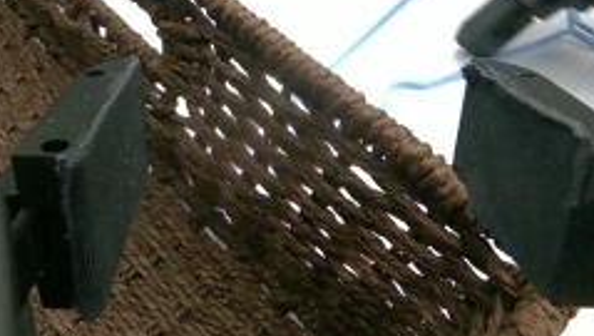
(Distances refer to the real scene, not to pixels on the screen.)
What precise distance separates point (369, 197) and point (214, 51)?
7.2cm

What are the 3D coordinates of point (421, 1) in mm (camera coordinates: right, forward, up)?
(85, 370, 114)

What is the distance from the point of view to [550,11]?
306mm

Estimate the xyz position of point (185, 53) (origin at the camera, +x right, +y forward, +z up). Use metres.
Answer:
(-0.041, 0.192, 0.041)

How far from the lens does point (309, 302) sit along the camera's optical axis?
218mm

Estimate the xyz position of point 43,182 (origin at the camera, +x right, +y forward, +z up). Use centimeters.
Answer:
(-3.6, 7.4, -0.2)

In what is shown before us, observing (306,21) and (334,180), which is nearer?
(334,180)

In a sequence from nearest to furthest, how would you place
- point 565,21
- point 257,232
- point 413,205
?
point 413,205
point 257,232
point 565,21

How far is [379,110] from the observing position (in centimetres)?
14.4

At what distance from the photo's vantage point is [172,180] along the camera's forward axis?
24.8 cm

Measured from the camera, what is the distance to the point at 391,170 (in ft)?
0.475

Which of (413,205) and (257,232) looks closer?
(413,205)

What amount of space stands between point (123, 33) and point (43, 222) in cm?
16.6

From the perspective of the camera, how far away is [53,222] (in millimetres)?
76

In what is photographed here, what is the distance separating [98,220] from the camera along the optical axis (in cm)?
8.3

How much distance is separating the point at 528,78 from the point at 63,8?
8.41 inches

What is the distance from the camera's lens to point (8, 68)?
274 millimetres

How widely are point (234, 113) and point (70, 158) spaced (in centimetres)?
11.5

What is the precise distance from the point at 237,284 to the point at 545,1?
0.747ft

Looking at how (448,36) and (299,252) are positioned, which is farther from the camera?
(448,36)

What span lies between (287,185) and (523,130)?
99 millimetres

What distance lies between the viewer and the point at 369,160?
0.149 metres

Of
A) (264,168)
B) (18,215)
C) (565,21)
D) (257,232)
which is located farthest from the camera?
(565,21)
